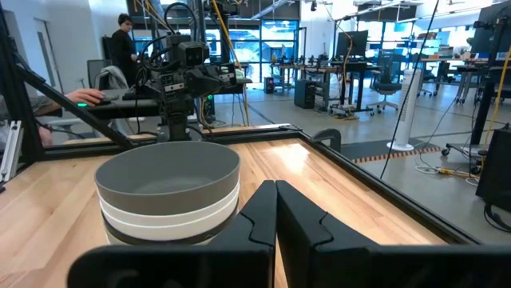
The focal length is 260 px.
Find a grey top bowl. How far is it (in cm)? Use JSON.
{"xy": [165, 178], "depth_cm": 36.4}
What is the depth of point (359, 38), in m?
4.113
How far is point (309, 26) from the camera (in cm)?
527.4
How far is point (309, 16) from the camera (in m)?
5.227
